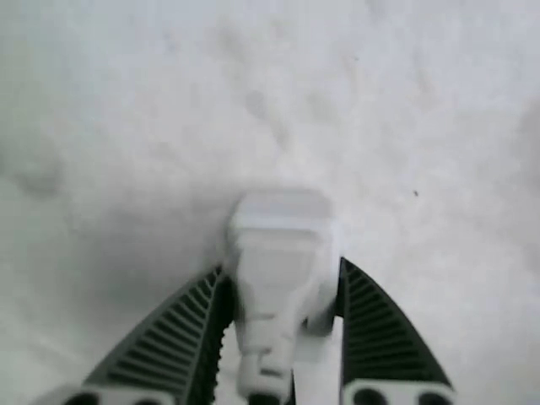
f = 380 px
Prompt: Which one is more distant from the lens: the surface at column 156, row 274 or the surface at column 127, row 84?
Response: surface at column 156, row 274

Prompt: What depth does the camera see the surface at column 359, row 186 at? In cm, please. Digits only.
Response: 11.8

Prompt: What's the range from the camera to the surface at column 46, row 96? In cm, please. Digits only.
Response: 11.0

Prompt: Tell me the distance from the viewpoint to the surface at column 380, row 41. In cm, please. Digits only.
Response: 10.4

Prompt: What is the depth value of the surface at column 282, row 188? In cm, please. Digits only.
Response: 11.8

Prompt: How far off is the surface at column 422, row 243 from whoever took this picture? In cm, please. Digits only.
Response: 12.4

